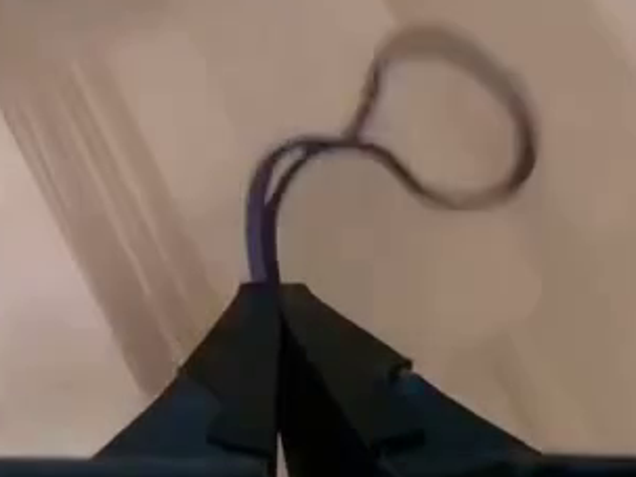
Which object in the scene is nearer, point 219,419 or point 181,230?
point 219,419

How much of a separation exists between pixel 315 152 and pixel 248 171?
1.6 centimetres

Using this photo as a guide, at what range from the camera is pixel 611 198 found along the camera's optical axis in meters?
0.17

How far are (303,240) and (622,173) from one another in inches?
2.98

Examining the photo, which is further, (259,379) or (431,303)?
(431,303)

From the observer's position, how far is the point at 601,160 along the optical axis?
0.549 ft

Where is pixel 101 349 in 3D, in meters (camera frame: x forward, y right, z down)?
(0.144, -0.047, 0.024)

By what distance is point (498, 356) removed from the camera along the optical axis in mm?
160

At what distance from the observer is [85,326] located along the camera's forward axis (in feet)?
0.47

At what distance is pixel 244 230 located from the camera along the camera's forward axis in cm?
15.1

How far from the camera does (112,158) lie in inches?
5.79

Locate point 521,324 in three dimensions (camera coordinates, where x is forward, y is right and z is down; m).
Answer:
(0.161, 0.044, 0.019)

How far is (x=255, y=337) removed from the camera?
0.278 feet

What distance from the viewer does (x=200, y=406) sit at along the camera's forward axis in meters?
0.07

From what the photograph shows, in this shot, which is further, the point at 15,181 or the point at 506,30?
the point at 506,30

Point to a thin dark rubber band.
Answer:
(416,118)

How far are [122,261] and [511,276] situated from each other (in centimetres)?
8.7

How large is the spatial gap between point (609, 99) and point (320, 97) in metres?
0.07
